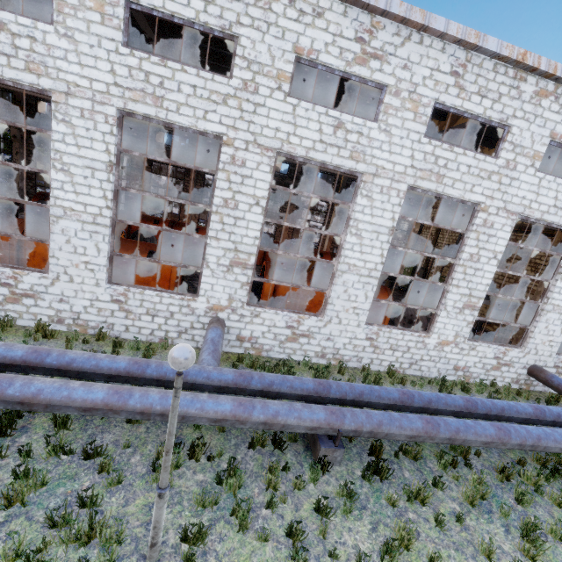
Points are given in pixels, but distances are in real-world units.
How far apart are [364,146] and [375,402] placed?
24.7 feet

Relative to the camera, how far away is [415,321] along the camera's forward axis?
561 inches

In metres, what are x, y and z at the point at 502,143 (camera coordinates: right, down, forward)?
(7.46, -4.62, 9.45)

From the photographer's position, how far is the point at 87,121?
304 inches

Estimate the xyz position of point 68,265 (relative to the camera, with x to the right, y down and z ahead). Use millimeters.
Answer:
(-6554, -473, 8648)

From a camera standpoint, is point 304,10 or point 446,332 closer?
point 304,10

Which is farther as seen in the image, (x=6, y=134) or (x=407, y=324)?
(x=6, y=134)

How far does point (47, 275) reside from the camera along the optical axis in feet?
28.6

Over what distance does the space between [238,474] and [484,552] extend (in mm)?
4759

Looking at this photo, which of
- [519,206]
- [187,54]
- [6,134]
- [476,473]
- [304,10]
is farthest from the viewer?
[6,134]

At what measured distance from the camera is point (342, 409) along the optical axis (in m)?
6.31

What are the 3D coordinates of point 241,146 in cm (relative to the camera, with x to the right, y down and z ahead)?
(-119, -401, 837)

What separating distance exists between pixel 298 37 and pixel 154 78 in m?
4.11

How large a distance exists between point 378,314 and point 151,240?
15705 mm

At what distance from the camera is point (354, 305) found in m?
10.3

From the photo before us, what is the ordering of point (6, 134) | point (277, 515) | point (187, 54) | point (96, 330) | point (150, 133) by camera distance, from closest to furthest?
point (277, 515) → point (96, 330) → point (187, 54) → point (150, 133) → point (6, 134)

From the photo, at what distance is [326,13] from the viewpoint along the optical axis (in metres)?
7.74

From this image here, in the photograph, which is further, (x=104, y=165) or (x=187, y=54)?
(x=187, y=54)

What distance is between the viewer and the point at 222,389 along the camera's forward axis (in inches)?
260

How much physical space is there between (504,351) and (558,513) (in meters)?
6.52

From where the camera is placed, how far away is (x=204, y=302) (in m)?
9.52

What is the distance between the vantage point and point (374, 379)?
10.1 metres

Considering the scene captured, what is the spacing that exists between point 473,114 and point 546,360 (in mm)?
10749
